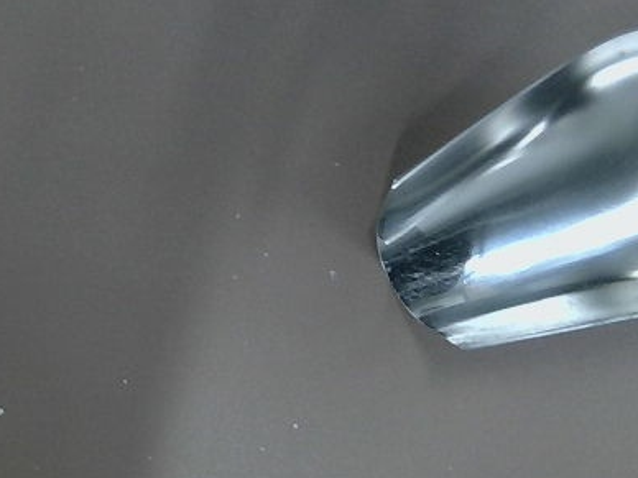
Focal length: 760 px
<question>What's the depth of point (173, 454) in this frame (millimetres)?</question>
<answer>297 mm</answer>
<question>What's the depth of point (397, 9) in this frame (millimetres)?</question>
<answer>300 mm</answer>
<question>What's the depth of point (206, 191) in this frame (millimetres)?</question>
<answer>297 mm</answer>
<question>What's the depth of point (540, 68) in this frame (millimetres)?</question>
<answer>304 mm</answer>
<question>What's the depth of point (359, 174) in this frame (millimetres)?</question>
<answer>300 mm</answer>
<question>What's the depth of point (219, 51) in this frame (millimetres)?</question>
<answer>296 mm</answer>
